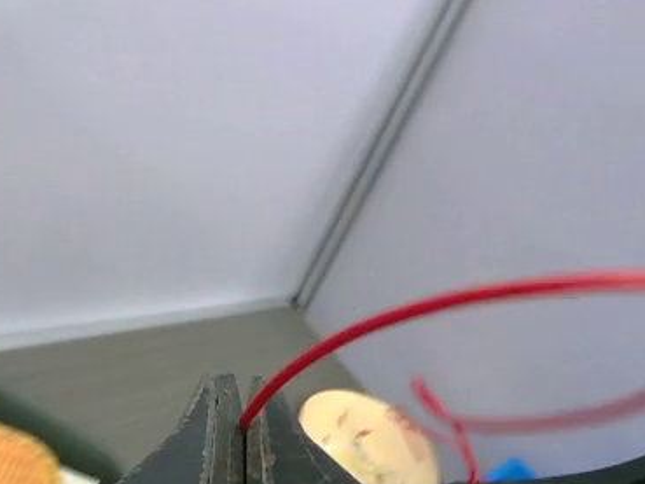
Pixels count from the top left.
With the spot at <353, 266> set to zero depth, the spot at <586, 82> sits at -25.2 cm.
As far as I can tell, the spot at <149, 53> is 70.4 cm from the camera.
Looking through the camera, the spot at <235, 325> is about 98.4 cm away.
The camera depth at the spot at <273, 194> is 95.9 cm.
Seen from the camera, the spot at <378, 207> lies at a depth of 103.7 cm.
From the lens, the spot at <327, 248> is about 108.9 cm away.
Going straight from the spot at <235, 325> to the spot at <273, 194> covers 19.6 cm.
